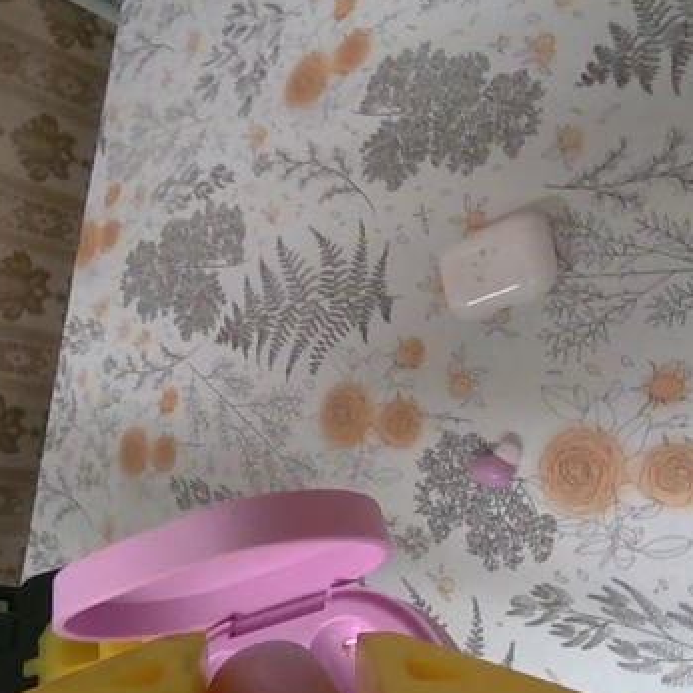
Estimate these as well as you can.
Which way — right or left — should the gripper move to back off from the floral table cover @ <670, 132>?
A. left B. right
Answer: A.
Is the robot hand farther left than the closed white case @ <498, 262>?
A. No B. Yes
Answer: B.
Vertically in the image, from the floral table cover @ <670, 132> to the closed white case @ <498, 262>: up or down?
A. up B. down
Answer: B.
